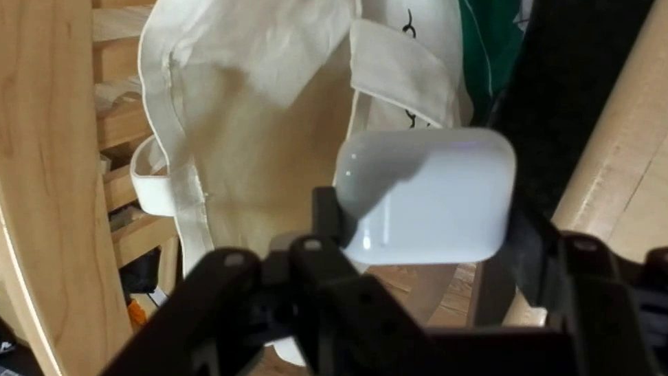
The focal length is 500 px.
Could you estimate how much farther the spot at pixel (574, 261) is from the camera than the spot at pixel (451, 353)? I need it in metres.

Roughly 0.028 m farther from the camera.

How far into the scene is the spot at pixel (526, 26), counting from the camera? I need it in metres.

Approximately 0.455 m.

depth of the spot at pixel (383, 368)
I need it in metres.

Maybe 0.078 m.

The spot at pixel (590, 339) and the spot at pixel (526, 26): distance? I need it in metres.

0.426 m or so.

